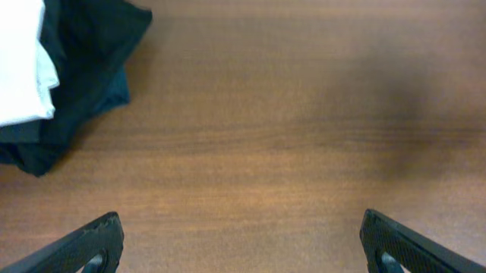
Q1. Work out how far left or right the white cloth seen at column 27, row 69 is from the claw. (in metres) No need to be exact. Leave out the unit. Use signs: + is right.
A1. -0.23

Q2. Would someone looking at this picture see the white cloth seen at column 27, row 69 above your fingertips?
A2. yes

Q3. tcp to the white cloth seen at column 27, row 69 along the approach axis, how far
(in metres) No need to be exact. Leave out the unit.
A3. 0.19

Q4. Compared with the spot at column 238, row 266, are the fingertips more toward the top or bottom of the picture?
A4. top

